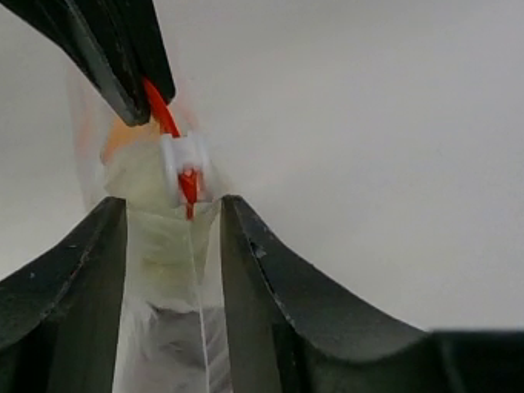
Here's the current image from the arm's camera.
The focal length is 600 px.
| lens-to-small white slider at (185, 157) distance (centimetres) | 14.4 |
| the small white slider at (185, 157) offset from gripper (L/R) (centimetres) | right by 0.3 |
